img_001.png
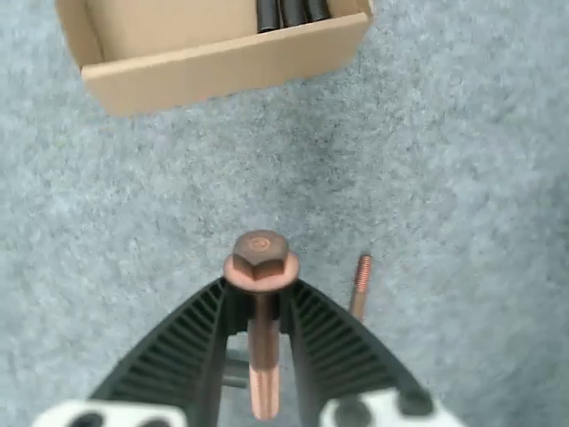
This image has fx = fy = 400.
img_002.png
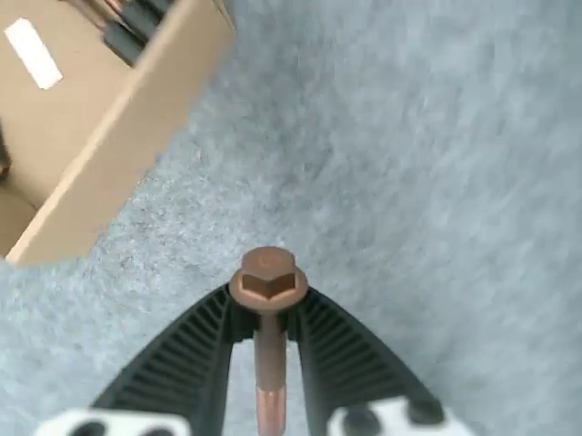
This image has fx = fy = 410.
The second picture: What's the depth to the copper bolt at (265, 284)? 11.4cm
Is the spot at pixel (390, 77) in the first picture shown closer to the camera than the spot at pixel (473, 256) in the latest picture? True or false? False
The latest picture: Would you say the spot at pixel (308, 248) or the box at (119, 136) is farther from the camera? The spot at pixel (308, 248)
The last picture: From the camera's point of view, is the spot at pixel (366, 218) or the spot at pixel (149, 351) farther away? The spot at pixel (366, 218)
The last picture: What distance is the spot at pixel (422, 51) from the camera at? 25.4cm
